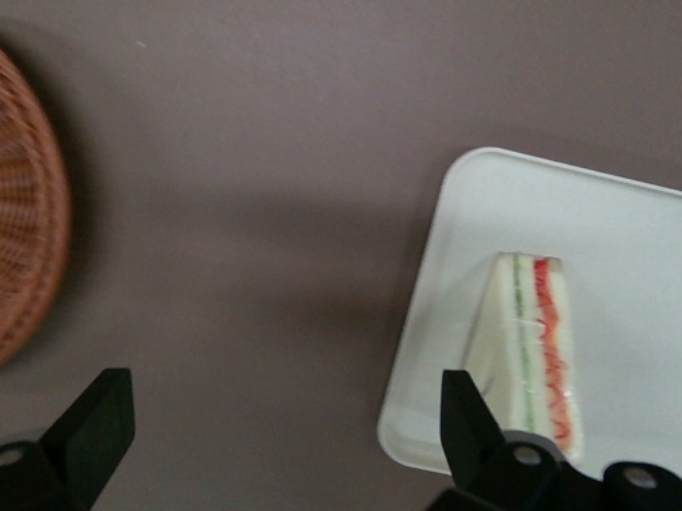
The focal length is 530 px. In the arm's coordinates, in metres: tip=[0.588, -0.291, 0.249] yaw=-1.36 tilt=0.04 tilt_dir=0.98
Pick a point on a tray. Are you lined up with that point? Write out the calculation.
Tray: at (652, 283)
Spot straight below the gripper: (321, 231)
Gap right in the image: about 0.257 m
Gap up in the image: about -0.044 m
Image right, in the arm's axes = (cos(yaw), sin(yaw)) = (cos(-1.36), sin(-1.36)) = (0.209, -0.978)
Image up, in the arm's axes = (-sin(yaw), cos(yaw)) = (0.978, 0.209)
Move = gap right * image right + gap up * image up = 0.257 * (0.209, -0.978) + (-0.044) * (0.978, 0.209) = (0.011, -0.261) m
Target = tip + move = (0.588, -0.291) + (0.011, -0.261) = (0.599, -0.552) m
Length of the move = sqrt(0.011^2 + (-0.261)^2) = 0.261 m
Lined up (within 0.02 m)? 0.261 >= 0.02, so no
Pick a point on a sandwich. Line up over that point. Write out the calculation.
Sandwich: at (529, 342)
Spot straight below the gripper: (321, 231)
Gap right in the image: about 0.139 m
Gap up in the image: about -0.062 m
Image right, in the arm's axes = (cos(yaw), sin(yaw)) = (cos(-1.36), sin(-1.36)) = (0.209, -0.978)
Image up, in the arm's axes = (-sin(yaw), cos(yaw)) = (0.978, 0.209)
Move = gap right * image right + gap up * image up = 0.139 * (0.209, -0.978) + (-0.062) * (0.978, 0.209) = (-0.032, -0.149) m
Target = tip + move = (0.588, -0.291) + (-0.032, -0.149) = (0.556, -0.440) m
Length of the move = sqrt((-0.032)^2 + (-0.149)^2) = 0.152 m
Lined up before moving (within 0.02 m)? 0.152 >= 0.02, so no
